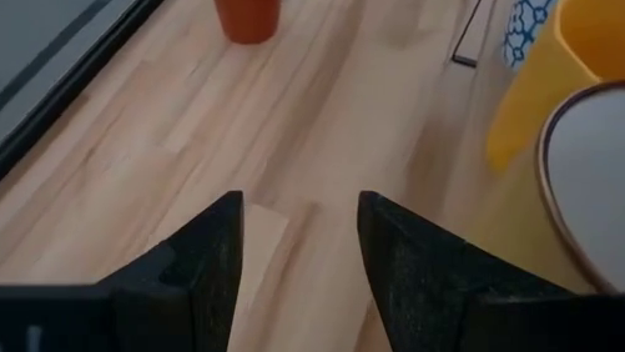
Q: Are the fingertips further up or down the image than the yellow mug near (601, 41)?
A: Down.
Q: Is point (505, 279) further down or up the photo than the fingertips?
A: Down.
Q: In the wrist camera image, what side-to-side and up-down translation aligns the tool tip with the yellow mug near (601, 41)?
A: Right 16.4 centimetres / up 3.4 centimetres.
